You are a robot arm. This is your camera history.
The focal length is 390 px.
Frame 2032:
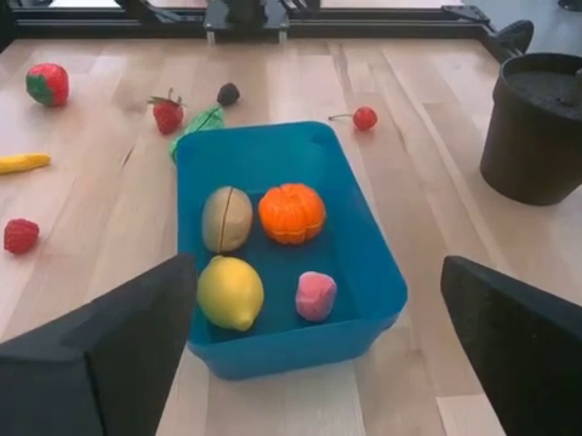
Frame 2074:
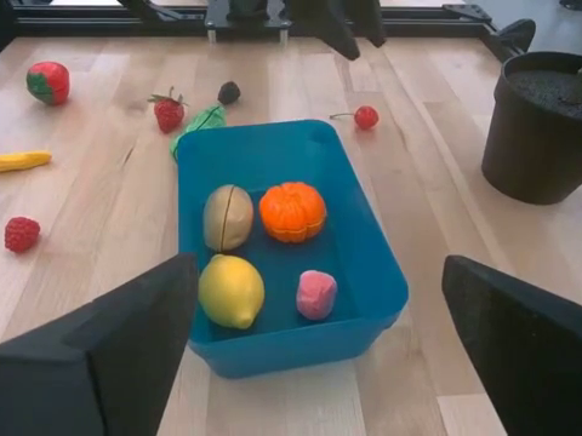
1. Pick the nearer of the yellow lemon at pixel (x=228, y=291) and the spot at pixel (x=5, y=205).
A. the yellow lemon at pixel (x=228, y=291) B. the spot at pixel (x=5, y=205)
A.
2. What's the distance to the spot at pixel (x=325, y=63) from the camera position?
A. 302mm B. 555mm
B.
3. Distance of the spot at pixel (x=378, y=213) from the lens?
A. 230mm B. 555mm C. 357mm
C.
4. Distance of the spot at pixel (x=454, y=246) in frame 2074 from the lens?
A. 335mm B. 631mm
A.
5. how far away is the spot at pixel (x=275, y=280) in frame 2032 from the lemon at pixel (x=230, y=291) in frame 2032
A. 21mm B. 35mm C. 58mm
C.
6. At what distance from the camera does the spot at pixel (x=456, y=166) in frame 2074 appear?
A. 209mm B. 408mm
B.
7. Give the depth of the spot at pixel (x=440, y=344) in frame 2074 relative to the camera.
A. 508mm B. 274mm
B.
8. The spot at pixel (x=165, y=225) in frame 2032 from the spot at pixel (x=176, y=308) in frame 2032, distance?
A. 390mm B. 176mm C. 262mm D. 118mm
C.
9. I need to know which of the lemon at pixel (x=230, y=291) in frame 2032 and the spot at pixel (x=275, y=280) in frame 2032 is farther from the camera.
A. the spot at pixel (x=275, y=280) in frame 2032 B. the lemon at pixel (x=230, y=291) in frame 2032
A.
